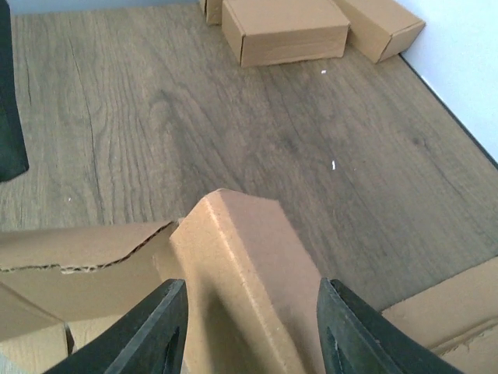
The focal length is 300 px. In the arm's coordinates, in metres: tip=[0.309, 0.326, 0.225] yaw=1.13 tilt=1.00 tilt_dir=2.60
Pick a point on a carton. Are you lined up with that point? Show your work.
Carton: pixel (241, 280)
Where the gripper would land, going straight down: (252, 296)
Error right in the image ~ -0.004 m
Error up in the image ~ 0.004 m
Image right, in the arm's axes = (cos(yaw), sin(yaw)) = (cos(1.13), sin(1.13)) = (0.427, 0.904)
Image up, in the arm's axes = (-sin(yaw), cos(yaw)) = (-0.904, 0.427)
Move = error right * image right + error up * image up = -0.004 * (0.427, 0.904) + 0.004 * (-0.904, 0.427) = (-0.005, -0.002) m
New position = tip + move = (0.309, 0.326) + (-0.005, -0.002) = (0.304, 0.324) m
Length of the move = sqrt((-0.005)**2 + (-0.002)**2) = 0.005 m
Lined up (within 0.02 m)? 0.005 < 0.02, so yes
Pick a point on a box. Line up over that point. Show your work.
Box: pixel (275, 31)
Where the gripper would land, going straight down: (252, 296)
Error right in the image ~ 0.058 m
Error up in the image ~ 0.401 m
Image right, in the arm's axes = (cos(yaw), sin(yaw)) = (cos(1.13), sin(1.13)) = (0.427, 0.904)
Image up, in the arm's axes = (-sin(yaw), cos(yaw)) = (-0.904, 0.427)
Move = error right * image right + error up * image up = 0.058 * (0.427, 0.904) + 0.401 * (-0.904, 0.427) = (-0.338, 0.224) m
New position = tip + move = (0.309, 0.326) + (-0.338, 0.224) = (-0.029, 0.550) m
Length of the move = sqrt((-0.338)**2 + 0.224**2) = 0.405 m
Lined up before the move (within 0.02 m)? 0.405 >= 0.02, so no
